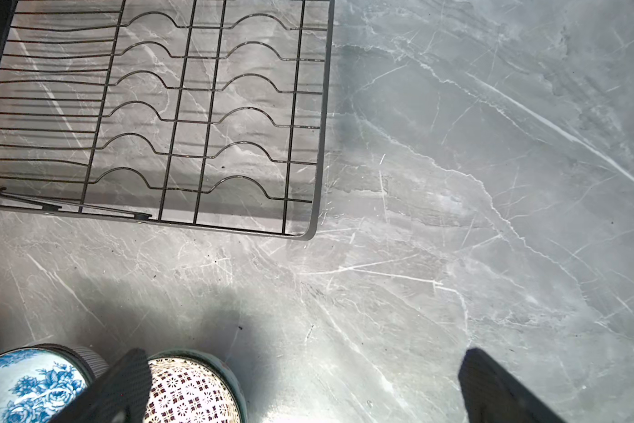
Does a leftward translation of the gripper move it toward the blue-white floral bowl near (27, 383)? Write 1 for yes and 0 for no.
1

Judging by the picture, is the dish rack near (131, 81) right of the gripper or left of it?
Left

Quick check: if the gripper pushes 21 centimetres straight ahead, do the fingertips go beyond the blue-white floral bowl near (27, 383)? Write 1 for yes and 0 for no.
1

